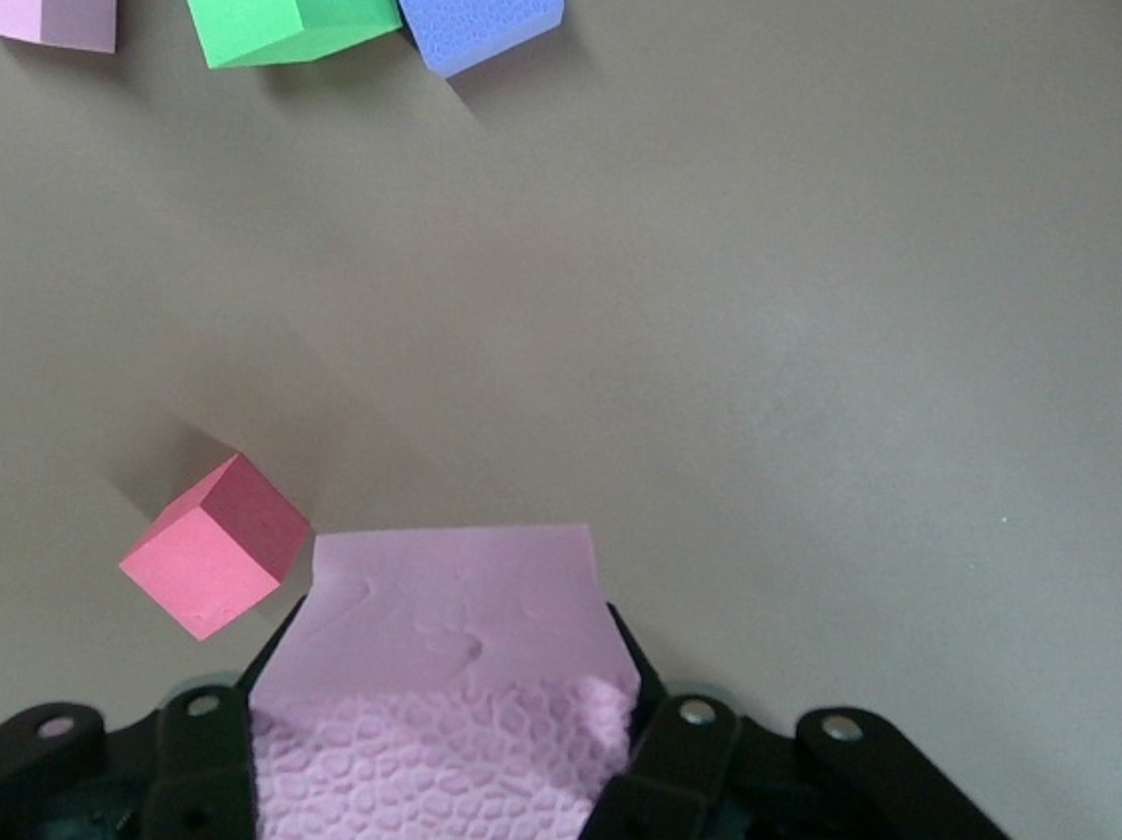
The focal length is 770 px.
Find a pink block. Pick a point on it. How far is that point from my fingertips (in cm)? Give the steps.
Where the fingertips would meet: at (458, 662), depth ≈ 16.4 cm
Pink block: at (219, 551), depth ≈ 38.3 cm
Forward = object depth - fingertip depth = 38.3 - 16.4 = 21.9 cm
Right of the fingertips ≈ -13.3 cm
Down from the fingertips ≈ 2.7 cm
Straight-line distance = √(forward² + right² + down²) = √(21.9² + (-13.3)² + 2.7²) = 25.8 cm
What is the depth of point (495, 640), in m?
0.13
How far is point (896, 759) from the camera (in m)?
0.10
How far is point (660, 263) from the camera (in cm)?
39.3
